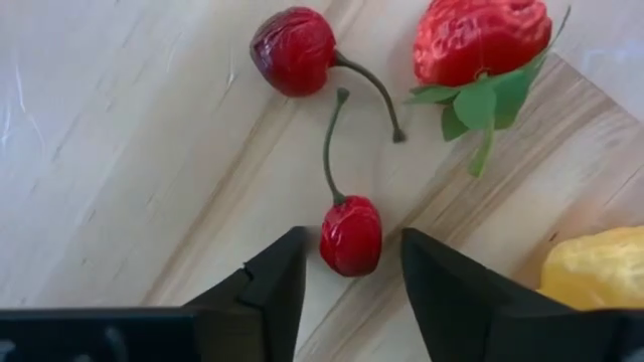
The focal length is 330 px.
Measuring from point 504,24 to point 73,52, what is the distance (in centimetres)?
11.9

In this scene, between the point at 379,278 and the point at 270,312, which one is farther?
the point at 379,278

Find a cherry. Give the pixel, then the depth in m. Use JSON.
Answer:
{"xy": [350, 233], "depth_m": 0.094}

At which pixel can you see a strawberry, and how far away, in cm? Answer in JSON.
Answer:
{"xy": [481, 40], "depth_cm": 7.2}

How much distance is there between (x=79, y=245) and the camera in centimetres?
11.1

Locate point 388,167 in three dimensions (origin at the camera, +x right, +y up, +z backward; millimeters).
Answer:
(21, 5, -105)

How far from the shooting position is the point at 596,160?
0.105m

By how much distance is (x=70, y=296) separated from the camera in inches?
4.50

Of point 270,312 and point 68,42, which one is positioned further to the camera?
point 68,42

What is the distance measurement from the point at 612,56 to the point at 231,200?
0.415 ft

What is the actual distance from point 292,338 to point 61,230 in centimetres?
8.9

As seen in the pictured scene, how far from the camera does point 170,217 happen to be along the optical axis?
10.8cm

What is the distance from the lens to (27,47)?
0.322 feet

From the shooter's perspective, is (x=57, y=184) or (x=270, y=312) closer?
(x=270, y=312)

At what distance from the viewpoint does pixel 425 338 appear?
0.284ft

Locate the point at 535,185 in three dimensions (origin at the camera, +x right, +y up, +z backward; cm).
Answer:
(6.9, 0.0, -10.6)

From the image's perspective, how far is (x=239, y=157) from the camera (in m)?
0.104

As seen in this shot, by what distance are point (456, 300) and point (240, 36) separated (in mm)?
92

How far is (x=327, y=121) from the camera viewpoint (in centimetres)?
10.2
